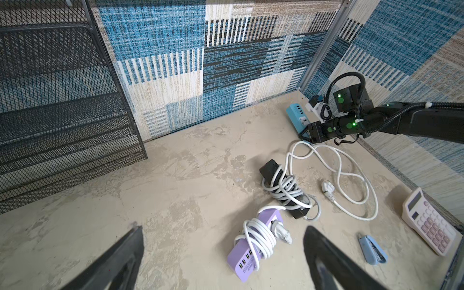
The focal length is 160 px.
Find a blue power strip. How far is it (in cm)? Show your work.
Location: (295, 118)
Opposite edges: (291, 104), (304, 128)
Apparent span = √((304 − 291)² + (128 − 104)²) = 27 px
Actual span ≈ 11.5 cm
Distance = focal length × actual span ÷ apparent span = 160 × 11.5 ÷ 27 = 68.1 cm
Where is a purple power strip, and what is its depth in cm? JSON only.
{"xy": [241, 261], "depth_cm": 33.0}
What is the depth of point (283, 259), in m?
0.392
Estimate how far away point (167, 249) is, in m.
0.373
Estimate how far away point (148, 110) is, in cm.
45.3
